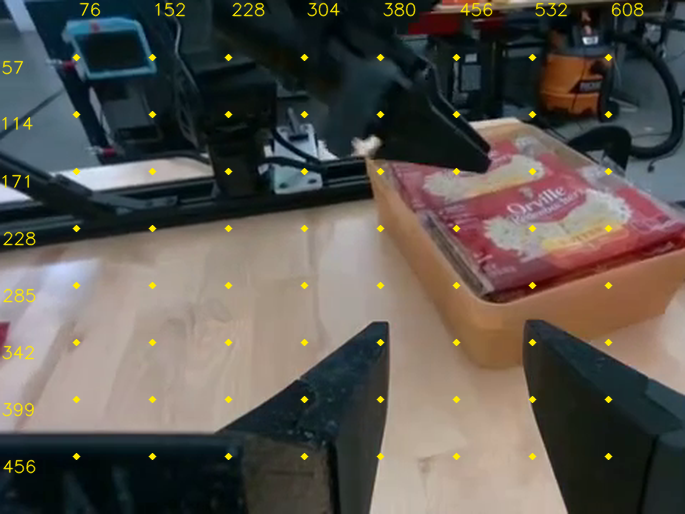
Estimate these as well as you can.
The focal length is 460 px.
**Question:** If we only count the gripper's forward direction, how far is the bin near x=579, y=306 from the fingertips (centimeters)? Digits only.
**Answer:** 16.6

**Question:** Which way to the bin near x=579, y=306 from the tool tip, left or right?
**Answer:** right

